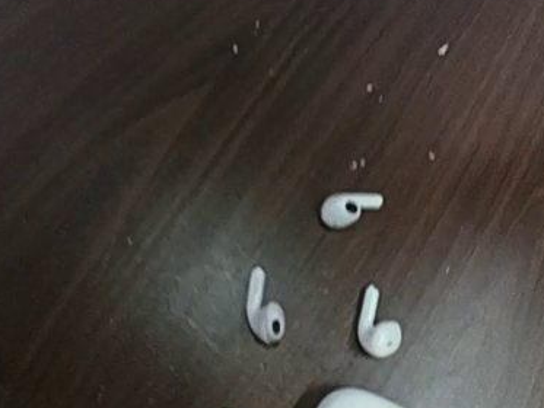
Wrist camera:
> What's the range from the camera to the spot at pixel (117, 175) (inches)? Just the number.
8.8
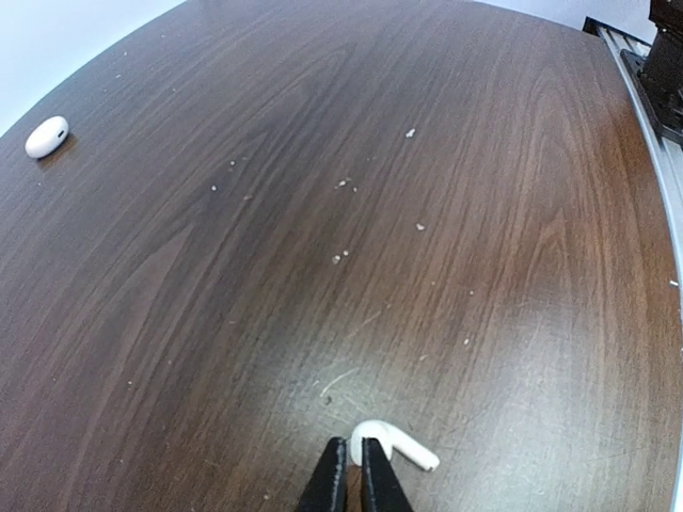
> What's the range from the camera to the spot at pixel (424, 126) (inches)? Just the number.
8.6
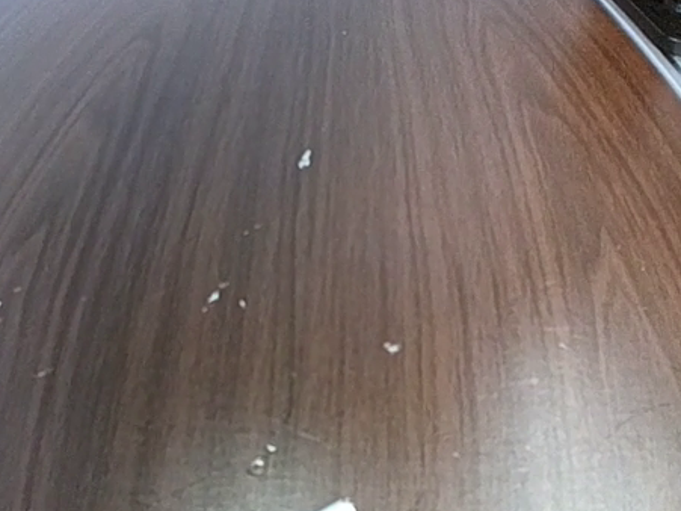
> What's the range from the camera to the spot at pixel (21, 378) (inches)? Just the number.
4.7
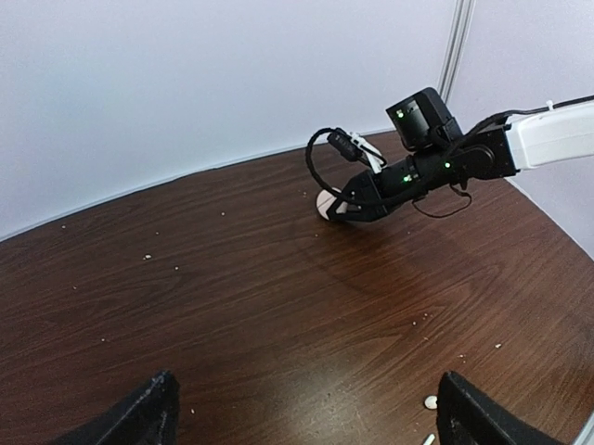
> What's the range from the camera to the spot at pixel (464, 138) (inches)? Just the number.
12.7
